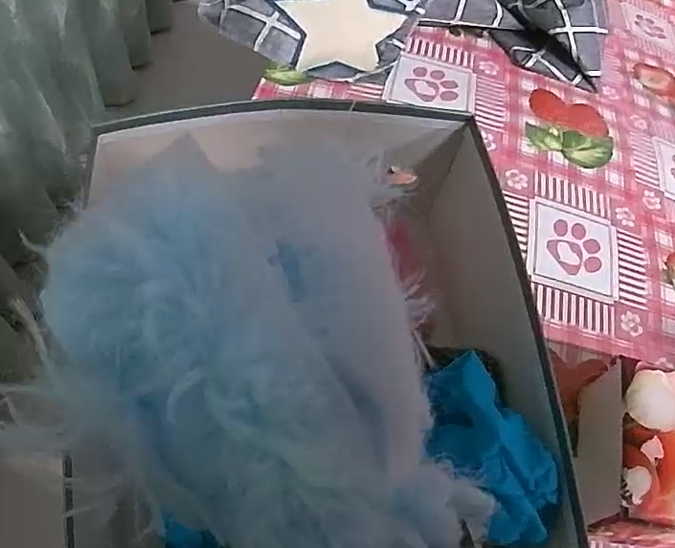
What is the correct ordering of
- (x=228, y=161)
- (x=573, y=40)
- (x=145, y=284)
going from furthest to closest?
(x=573, y=40) → (x=228, y=161) → (x=145, y=284)

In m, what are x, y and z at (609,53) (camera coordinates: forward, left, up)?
(0.542, -0.278, 0.244)

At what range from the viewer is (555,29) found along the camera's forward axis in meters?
0.47

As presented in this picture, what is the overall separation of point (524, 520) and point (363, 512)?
148 mm

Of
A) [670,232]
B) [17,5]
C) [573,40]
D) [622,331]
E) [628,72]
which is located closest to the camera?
[622,331]

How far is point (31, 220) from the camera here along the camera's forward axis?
84.9 centimetres

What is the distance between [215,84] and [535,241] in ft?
3.27

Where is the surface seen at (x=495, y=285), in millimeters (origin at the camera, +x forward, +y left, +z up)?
(289, -79, -5)

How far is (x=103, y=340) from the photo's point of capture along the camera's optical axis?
7.7 centimetres

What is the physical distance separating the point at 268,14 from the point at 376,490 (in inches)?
17.26

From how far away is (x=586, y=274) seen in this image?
390 mm

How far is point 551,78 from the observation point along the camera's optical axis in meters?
0.50

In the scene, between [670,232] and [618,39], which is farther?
[618,39]

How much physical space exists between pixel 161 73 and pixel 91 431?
4.267 feet

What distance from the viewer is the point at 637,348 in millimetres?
365

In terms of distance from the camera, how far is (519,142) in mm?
445

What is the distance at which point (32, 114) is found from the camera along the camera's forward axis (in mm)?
788

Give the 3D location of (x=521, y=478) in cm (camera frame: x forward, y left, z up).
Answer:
(20.9, -7.2, -7.7)

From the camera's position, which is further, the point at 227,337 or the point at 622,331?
the point at 622,331

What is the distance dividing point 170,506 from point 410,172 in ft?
0.99

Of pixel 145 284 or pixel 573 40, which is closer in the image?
pixel 145 284

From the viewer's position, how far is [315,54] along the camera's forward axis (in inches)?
18.09

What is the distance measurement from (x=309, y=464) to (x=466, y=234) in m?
0.26
